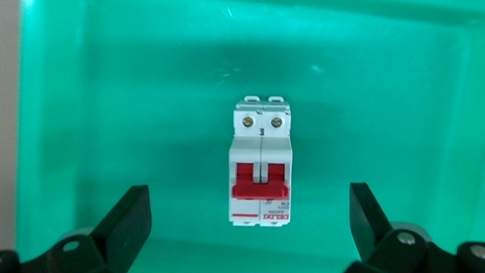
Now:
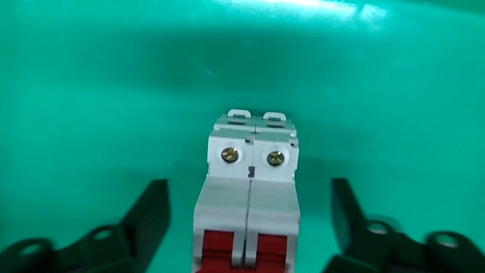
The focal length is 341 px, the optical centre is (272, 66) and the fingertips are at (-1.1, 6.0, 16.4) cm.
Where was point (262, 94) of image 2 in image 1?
[266, 84]
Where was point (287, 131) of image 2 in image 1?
[283, 106]
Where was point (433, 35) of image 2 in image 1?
[382, 37]
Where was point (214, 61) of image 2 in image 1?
[232, 64]
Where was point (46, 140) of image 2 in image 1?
[120, 124]
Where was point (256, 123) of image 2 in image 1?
[263, 103]
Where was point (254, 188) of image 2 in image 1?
[264, 140]
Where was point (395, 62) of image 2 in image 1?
[356, 57]
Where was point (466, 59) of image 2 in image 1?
[406, 52]
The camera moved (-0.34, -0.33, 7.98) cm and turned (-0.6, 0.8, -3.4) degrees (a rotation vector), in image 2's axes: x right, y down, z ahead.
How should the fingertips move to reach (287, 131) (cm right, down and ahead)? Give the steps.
In image 1: (283, 106)
Lens distortion: small
With the camera's turn undone = (283, 106) rotated by (0.6, -0.8, 3.4) degrees = (276, 103)
Disparity in y = 103 - 131 = -28 px
Pixels from centre = 103 - 66 = 37 px
Depth = (focal length * move down - pixels from centre * move ahead) / disparity = (341 * (-0.33) - 37 * 7.98) / (-28) = (-112.53 - 295.26) / (-28) = -407.79 / (-28) = 14.6 cm
Right of the camera = (x - centre x) * depth / focal length = (287 - 272) * 14.6 / 341 = 0.6 cm
Down from the camera = (y - centre y) * depth / focal length = (131 - 66) * 14.6 / 341 = 2.8 cm
Offset = (right, down, depth) - fingertips = (0.6, 2.8, 14.6) - (-1.1, 6.0, 16.4) = (1.7, -3.2, -1.8) cm
If I closed now, would that point be between the fingertips? no
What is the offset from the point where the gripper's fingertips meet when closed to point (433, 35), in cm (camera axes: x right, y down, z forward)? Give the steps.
In image 1: (382, 37)
Lens distortion: small
With the camera's turn undone = (382, 37) rotated by (0.6, -0.8, 3.4) degrees = (378, 40)
Disparity in x = 378 - 433 = -55 px
Pixels from centre = 378 - 272 = 106 px
Depth = (focal length * move right - pixels from centre * move ahead) / disparity = (341 * (-0.34) - 106 * 7.98) / (-55) = (-115.94 - 845.88) / (-55) = -961.82 / (-55) = 17.5 cm
Right of the camera = (x - centre x) * depth / focal length = (433 - 272) * 17.5 / 341 = 8.3 cm
Down from the camera = (y - centre y) * depth / focal length = (35 - 66) * 17.5 / 341 = -1.6 cm
Offset = (right, down, depth) - fingertips = (8.3, -1.6, 17.5) - (-1.1, 6.0, 16.4) = (9.4, -7.6, 1.1) cm
If I closed now, would that point be between the fingertips? no
